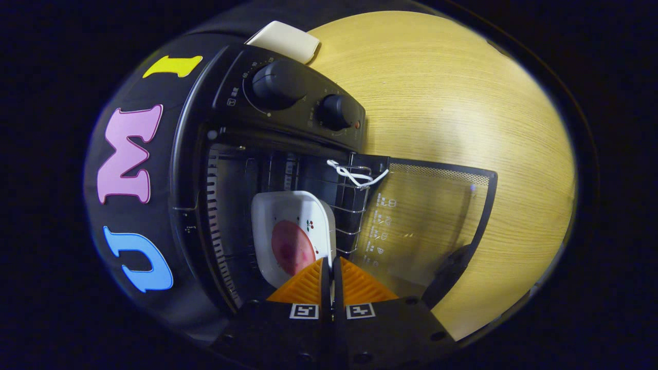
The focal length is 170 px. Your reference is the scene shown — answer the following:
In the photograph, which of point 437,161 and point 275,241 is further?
point 275,241

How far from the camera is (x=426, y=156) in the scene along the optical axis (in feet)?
0.576

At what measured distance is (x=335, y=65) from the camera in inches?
9.07

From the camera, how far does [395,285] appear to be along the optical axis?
19.7 cm

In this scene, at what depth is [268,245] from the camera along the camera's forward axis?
0.706 ft

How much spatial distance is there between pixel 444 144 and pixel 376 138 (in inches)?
3.60

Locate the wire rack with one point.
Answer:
(349, 205)

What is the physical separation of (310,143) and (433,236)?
18.0cm

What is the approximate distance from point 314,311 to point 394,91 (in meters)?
0.273

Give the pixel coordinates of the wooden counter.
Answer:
[462,103]

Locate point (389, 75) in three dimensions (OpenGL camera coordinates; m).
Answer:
(0.083, 0.197, -0.180)

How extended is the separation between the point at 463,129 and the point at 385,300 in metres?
0.210

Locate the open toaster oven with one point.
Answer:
[241,169]

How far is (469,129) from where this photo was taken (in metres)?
0.135

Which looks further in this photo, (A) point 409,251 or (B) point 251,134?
(A) point 409,251

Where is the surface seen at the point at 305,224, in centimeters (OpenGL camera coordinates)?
(-2.9, -3.9, -17.1)

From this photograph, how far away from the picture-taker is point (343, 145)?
162mm

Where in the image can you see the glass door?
(426, 221)

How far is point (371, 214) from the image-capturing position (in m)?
0.218

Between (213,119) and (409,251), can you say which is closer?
(213,119)

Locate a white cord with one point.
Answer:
[355, 178]

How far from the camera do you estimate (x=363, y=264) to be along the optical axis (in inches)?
8.95
